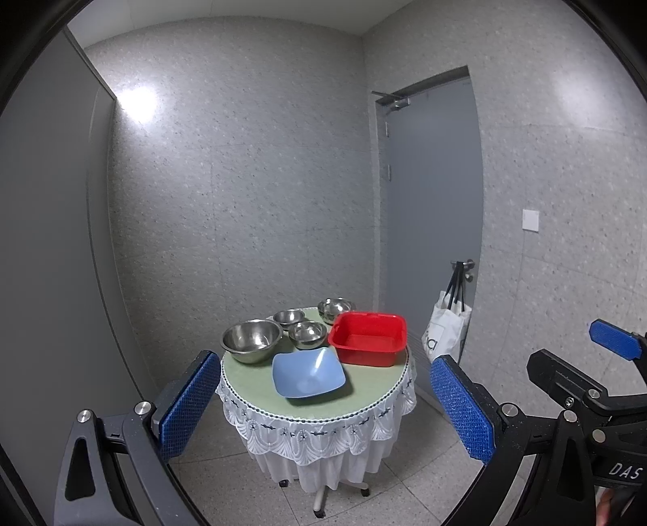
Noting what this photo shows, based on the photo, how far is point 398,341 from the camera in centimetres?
83.1

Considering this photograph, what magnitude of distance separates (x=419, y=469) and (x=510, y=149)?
181.4cm

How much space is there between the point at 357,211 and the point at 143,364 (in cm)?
196.2

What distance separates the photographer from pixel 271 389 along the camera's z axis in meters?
0.67

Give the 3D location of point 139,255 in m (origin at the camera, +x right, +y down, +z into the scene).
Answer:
(-1.141, -0.124, 1.228)

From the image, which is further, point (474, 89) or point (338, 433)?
point (474, 89)

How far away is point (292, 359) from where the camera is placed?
773 mm

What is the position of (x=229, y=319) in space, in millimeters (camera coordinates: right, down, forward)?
(-649, 290, 1596)

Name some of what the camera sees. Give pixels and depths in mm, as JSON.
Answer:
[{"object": "blue square bowl", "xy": [309, 374], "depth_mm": 728}, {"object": "large steel bowl", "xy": [251, 340], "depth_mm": 933}, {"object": "tote bag", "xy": [447, 329], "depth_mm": 1350}, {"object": "red tub", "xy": [368, 338], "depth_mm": 903}]

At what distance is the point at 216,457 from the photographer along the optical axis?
1.18 meters

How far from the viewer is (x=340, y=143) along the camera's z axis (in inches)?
65.48

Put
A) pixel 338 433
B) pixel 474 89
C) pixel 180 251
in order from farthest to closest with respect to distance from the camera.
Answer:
1. pixel 180 251
2. pixel 474 89
3. pixel 338 433

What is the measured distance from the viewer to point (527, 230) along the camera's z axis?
0.89 metres

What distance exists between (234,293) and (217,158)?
0.87 m

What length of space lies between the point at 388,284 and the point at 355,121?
1338 mm

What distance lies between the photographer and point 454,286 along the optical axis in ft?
4.57

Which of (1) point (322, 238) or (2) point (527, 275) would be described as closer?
(2) point (527, 275)

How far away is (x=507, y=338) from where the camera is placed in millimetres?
1050
